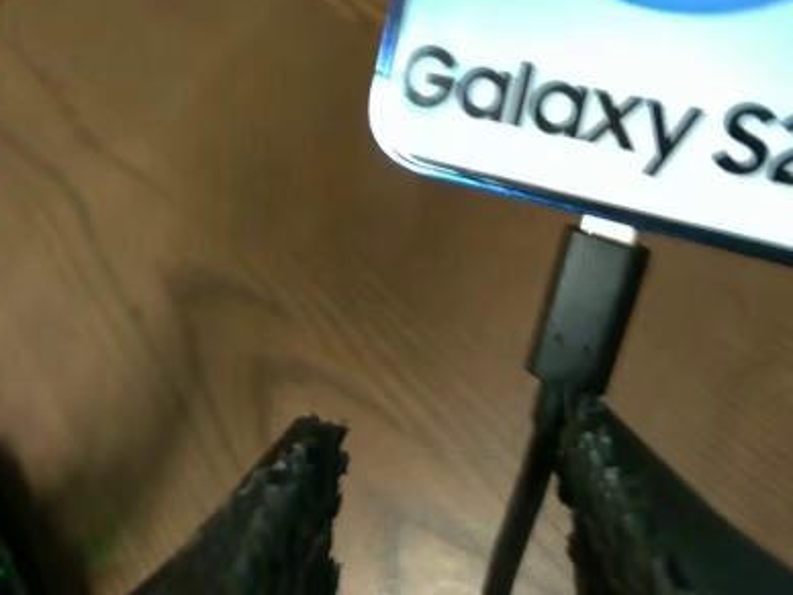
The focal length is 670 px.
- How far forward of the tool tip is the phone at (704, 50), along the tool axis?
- 0.008 metres
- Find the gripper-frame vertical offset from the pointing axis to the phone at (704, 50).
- 0.057 metres up
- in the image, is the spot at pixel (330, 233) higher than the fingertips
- yes
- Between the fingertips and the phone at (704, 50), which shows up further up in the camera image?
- the phone at (704, 50)
